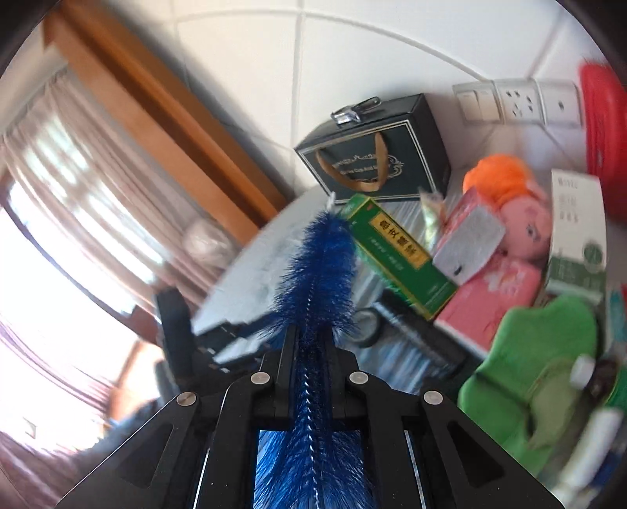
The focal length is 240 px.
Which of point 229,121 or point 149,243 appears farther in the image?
point 149,243

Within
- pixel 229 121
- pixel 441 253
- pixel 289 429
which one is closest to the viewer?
pixel 289 429

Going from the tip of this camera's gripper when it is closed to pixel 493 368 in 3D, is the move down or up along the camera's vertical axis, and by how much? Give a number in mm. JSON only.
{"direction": "down", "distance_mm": 53}

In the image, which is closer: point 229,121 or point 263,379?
point 263,379

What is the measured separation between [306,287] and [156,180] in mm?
1531

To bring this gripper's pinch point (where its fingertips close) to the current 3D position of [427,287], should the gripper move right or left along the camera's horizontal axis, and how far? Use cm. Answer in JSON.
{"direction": "right", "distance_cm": 12.7}

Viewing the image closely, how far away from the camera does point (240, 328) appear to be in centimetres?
28.0

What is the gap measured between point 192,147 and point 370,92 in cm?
55.3

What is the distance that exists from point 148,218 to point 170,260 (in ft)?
0.991

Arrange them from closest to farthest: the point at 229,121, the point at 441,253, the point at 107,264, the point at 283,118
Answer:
the point at 441,253 → the point at 283,118 → the point at 229,121 → the point at 107,264

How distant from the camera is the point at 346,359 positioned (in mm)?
90

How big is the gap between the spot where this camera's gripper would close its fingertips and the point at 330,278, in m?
0.032

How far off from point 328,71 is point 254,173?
400 mm

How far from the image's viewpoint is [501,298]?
0.183 meters

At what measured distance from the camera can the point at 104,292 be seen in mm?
1101

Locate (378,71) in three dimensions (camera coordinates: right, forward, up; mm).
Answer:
(126, 321, 357)

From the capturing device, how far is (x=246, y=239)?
3.298ft

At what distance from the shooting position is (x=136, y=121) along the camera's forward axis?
22.25 inches

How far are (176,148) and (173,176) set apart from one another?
225 mm

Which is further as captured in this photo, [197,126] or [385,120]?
[197,126]

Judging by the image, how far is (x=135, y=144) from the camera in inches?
40.89

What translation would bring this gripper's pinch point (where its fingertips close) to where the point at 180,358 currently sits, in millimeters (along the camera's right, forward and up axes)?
(-104, 34, -37)

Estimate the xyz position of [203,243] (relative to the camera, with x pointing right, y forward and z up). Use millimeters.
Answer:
(-589, 1255, 129)

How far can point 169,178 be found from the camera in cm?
126.5

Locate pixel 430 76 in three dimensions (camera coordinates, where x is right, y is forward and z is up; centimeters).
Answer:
(20.6, 27.5, 32.5)

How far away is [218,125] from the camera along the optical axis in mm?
585

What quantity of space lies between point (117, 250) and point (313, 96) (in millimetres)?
1338
